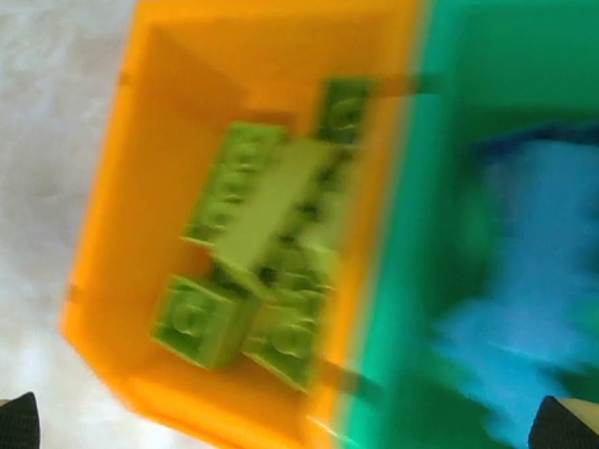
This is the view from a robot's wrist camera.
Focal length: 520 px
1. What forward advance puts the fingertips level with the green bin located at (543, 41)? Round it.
around 10cm
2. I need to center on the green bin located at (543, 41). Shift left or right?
right
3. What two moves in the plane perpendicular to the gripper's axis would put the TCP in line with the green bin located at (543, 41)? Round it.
right: 8cm, up: 6cm
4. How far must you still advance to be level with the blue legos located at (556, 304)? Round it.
around 5cm
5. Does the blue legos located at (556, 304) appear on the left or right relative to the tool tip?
right
